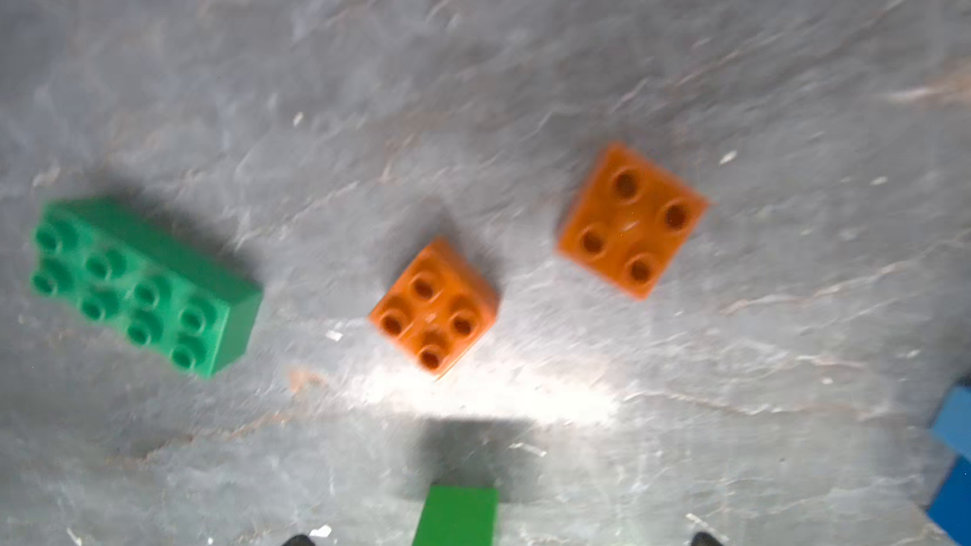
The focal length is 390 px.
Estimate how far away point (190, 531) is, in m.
0.205
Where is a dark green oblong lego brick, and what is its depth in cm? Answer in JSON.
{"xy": [147, 288], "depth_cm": 13.2}
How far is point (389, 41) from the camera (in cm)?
11.7
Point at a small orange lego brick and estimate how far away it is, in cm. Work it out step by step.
Pixel: (637, 212)
Opposite edges: (581, 193), (677, 250)
Size in the image = sqrt((677 - 581)**2 + (250 - 193)**2) = 112 px
Real size ~ 3.2 cm
Distance from the camera = focal length * real size / size in the image = 390 * 3.2 / 112 = 11.1 cm
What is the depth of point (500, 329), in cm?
14.9
